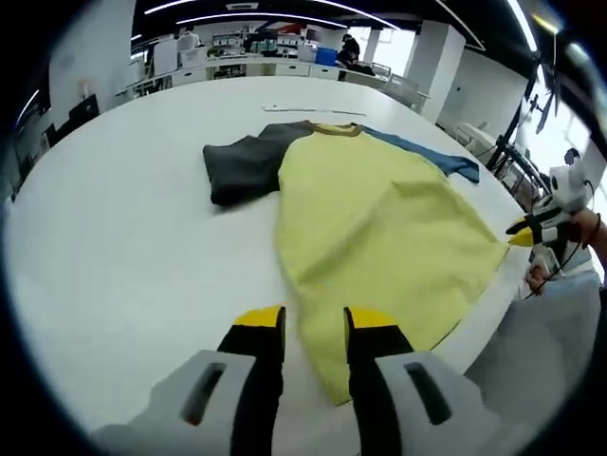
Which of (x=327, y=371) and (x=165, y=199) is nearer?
(x=327, y=371)

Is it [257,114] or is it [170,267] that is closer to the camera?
[170,267]

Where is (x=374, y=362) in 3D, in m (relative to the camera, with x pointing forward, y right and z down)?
(0.061, 0.023, 0.052)

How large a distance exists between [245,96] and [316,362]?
0.637 meters

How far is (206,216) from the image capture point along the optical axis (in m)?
0.188

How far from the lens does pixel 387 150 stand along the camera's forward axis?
34.7 cm

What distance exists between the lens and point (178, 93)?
0.530 metres

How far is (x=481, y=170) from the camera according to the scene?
0.478 meters

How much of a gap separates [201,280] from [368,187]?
0.220 meters

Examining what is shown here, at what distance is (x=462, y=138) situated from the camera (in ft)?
6.923

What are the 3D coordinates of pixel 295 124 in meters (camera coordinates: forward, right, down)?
(0.342, -0.032, -0.186)

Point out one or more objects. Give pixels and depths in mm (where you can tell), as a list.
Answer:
- white table [122,247]
- yellow shirt [379,228]: 209 mm

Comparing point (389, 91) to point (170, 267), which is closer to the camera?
point (170, 267)

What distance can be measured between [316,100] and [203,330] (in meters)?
0.617

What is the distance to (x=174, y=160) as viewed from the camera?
24.4 centimetres

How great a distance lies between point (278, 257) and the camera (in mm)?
173

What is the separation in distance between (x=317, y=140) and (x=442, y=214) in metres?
0.231

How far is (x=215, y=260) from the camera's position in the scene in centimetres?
15.9
